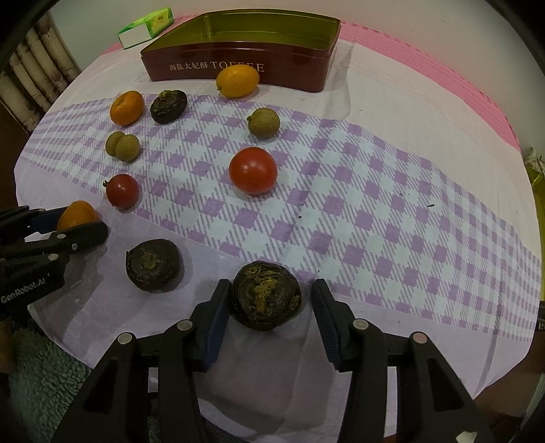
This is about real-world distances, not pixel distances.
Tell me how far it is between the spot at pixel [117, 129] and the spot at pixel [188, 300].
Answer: 0.207 meters
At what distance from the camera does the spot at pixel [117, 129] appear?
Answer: 0.171 meters
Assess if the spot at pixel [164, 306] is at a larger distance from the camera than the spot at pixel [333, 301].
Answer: yes
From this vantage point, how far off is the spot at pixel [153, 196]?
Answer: 0.146 meters
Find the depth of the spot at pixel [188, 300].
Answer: 0.124 meters
